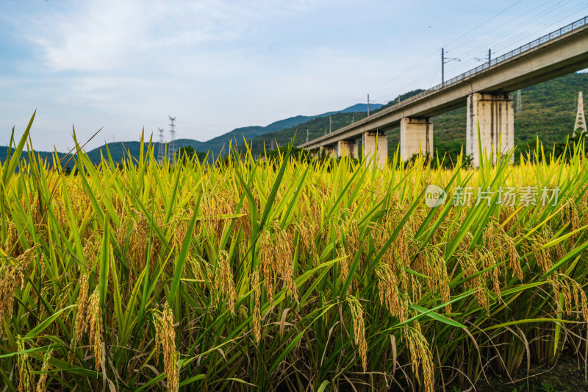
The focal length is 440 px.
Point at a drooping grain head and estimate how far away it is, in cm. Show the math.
Location: (95, 326)
Edge pixels: (94, 289), (98, 370)
Size in pixels = √((98 − 94)² + (370 − 289)²) = 81 px
Actual size ≈ 15.2 cm
Distance from the camera = focal length × actual size ÷ size in pixels = 440 × 15.2 ÷ 81 = 82.6 cm
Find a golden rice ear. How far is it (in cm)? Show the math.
Location: (80, 314)
Edge pixels: (70, 362), (88, 272)
Size in pixels = √((88 − 70)² + (362 − 272)²) = 92 px
Actual size ≈ 17.9 cm
Distance from the camera = focal length × actual size ÷ size in pixels = 440 × 17.9 ÷ 92 = 85.6 cm
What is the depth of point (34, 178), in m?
1.24
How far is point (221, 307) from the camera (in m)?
1.14
